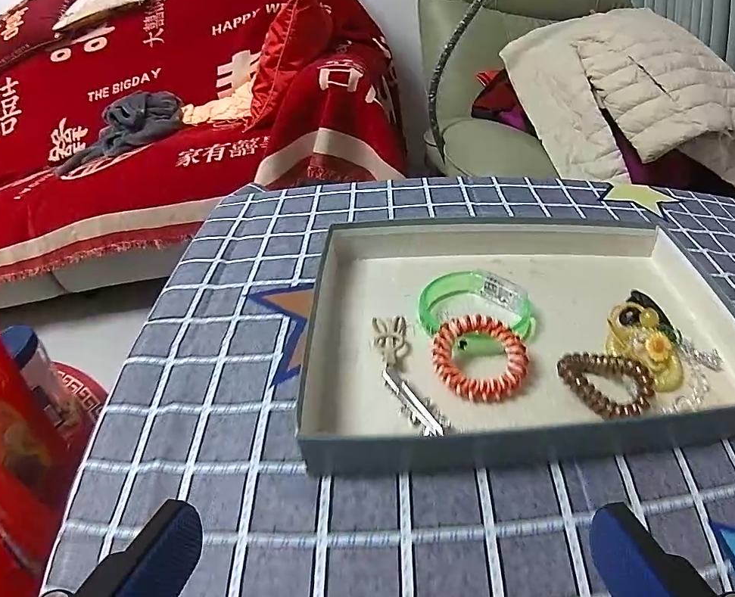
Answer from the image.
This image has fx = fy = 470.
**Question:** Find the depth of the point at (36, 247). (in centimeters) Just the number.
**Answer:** 108.9

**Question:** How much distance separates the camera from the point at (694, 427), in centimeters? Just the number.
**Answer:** 19.9

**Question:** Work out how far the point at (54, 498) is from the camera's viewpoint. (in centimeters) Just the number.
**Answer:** 41.1

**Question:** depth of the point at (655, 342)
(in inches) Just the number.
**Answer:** 10.3

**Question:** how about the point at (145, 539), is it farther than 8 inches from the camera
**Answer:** no

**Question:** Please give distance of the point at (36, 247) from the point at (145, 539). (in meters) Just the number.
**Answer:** 1.368

